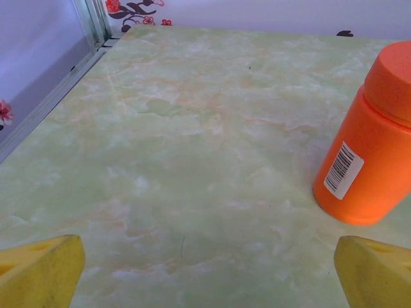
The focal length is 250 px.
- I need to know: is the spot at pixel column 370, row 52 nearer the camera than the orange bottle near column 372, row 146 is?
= No
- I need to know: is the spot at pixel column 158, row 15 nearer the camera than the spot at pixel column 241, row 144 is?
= No
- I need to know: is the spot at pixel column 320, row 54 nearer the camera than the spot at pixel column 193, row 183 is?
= No
